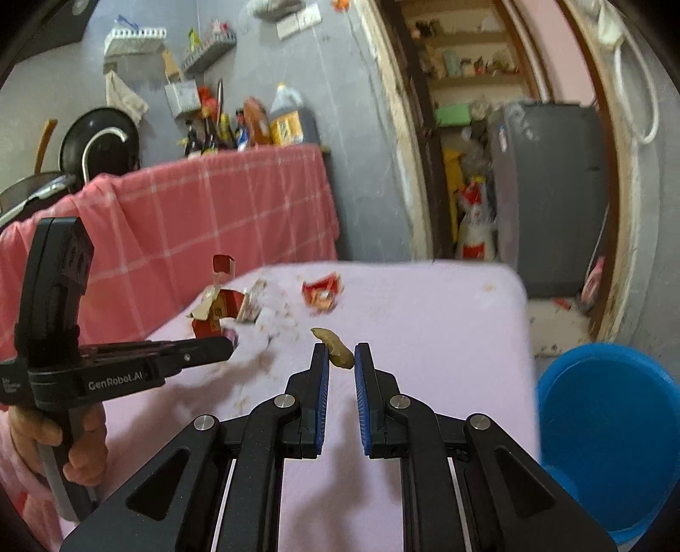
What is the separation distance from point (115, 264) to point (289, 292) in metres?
0.263

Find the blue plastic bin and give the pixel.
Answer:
(612,429)

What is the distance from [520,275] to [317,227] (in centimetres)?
89.2

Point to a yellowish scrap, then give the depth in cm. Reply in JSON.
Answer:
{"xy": [338, 353], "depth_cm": 12.1}

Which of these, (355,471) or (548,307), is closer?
(355,471)

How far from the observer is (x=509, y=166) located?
825 mm

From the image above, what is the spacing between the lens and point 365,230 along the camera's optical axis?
2.620ft

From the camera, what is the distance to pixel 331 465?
0.384 feet

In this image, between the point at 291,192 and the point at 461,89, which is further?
the point at 461,89

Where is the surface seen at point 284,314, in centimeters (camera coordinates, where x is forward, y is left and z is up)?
(30.3, 6.2, -3.6)

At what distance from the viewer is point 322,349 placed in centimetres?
11.3

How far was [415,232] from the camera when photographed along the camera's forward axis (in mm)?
736

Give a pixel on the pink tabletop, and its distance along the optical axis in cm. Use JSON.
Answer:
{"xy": [446, 323], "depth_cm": 21.0}

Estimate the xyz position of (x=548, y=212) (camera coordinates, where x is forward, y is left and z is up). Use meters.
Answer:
(0.758, -0.840, 0.281)

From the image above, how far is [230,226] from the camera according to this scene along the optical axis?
454mm

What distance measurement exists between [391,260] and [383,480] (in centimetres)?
73.7

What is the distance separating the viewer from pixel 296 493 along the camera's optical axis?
10.4cm

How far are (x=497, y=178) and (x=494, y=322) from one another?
1.268 metres

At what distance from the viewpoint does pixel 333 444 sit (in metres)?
0.128

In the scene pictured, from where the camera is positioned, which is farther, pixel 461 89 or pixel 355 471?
pixel 461 89
